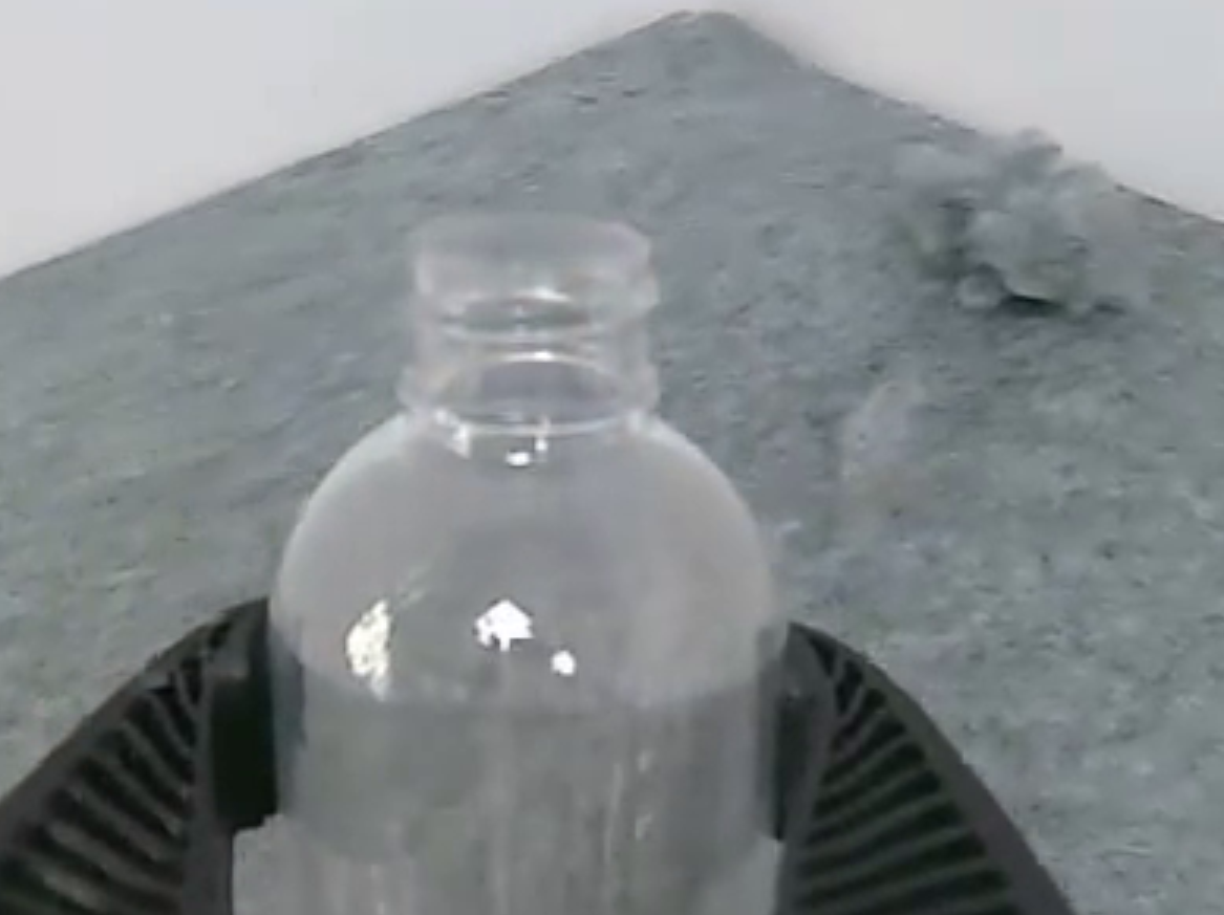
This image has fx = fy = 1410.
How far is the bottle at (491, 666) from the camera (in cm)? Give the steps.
Actual size ≈ 4.3 cm
Opposite edges: (272, 666), (778, 666)
Apparent size = 778 - 272 = 506 px
Depth = focal length × actual size / apparent size = 1410 × 4.3 / 506 = 12.0 cm
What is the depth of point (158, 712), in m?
0.11
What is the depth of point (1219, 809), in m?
0.29
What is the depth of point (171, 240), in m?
0.52
